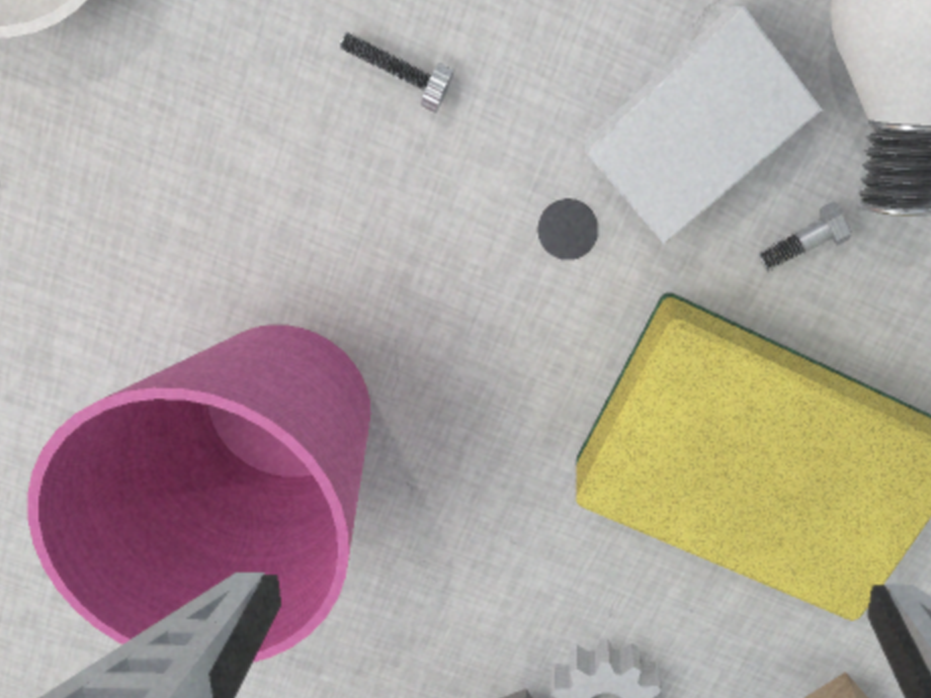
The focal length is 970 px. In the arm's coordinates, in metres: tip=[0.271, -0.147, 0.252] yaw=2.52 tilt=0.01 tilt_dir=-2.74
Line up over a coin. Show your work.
Coin: at (567, 229)
Going straight down, the gripper lands at: (576, 278)
Gap right in the image ≈ -0.003 m
Gap up in the image ≈ 0.018 m
Image right, in the arm's axes = (cos(yaw), sin(yaw)) = (cos(2.52), sin(2.52)) = (-0.813, 0.582)
Image up, in the arm's axes = (-sin(yaw), cos(yaw)) = (-0.582, -0.813)
Move = gap right × image right + gap up × image up = -0.003 × (-0.813, 0.582) + 0.018 × (-0.582, -0.813) = (-0.008, -0.016) m
Goal = tip + move = (0.271, -0.147) + (-0.008, -0.016) = (0.263, -0.163) m
Length of the move = √((-0.008)² + (-0.016)²) = 0.018 m
Lined up before the move (within 0.02 m)? 0.018 < 0.02, so yes
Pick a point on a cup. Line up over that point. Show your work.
Cup: at (209, 484)
Going straight down, the gripper lands at: (576, 278)
Gap right in the image ≈ -0.127 m
Gap up in the image ≈ -0.069 m
Image right, in the arm's axes = (cos(yaw), sin(yaw)) = (cos(2.52), sin(2.52)) = (-0.813, 0.582)
Image up, in the arm's axes = (-sin(yaw), cos(yaw)) = (-0.582, -0.813)
Move = gap right × image right + gap up × image up = -0.127 × (-0.813, 0.582) + (-0.069) × (-0.582, -0.813) = (0.143, -0.018) m
Goal = tip + move = (0.271, -0.147) + (0.143, -0.018) = (0.414, -0.165) m
Length of the move = √(0.143² + (-0.018)²) = 0.144 m
Lined up before the move (within 0.02 m)? 0.144 ≥ 0.02, so no
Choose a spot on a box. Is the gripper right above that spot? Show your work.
Box: at (701, 124)
Going straight down, the gripper lands at: (576, 278)
Gap right in the image ≈ 0.036 m
Gap up in the image ≈ 0.054 m
Image right, in the arm's axes = (cos(yaw), sin(yaw)) = (cos(2.52), sin(2.52)) = (-0.813, 0.582)
Image up, in the arm's axes = (-sin(yaw), cos(yaw)) = (-0.582, -0.813)
Move = gap right × image right + gap up × image up = 0.036 × (-0.813, 0.582) + 0.054 × (-0.582, -0.813) = (-0.061, -0.023) m
Goal = tip + move = (0.271, -0.147) + (-0.061, -0.023) = (0.210, -0.170) m
Length of the move = √((-0.061)² + (-0.023)²) = 0.065 m
Lined up (within 0.02 m)? 0.065 ≥ 0.02, so no
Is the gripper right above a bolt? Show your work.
Bolt: at (810, 237)
Going straight down, the gripper lands at: (576, 278)
Gap right in the image ≈ 0.077 m
Gap up in the image ≈ 0.018 m
Image right, in the arm's axes = (cos(yaw), sin(yaw)) = (cos(2.52), sin(2.52)) = (-0.813, 0.582)
Image up, in the arm's axes = (-sin(yaw), cos(yaw)) = (-0.582, -0.813)
Move = gap right × image right + gap up × image up = 0.077 × (-0.813, 0.582) + 0.018 × (-0.582, -0.813) = (-0.073, 0.030) m
Goal = tip + move = (0.271, -0.147) + (-0.073, 0.030) = (0.198, -0.117) m
Length of the move = √((-0.073)² + 0.030²) = 0.079 m
Lined up (within 0.02 m)? 0.079 ≥ 0.02, so no
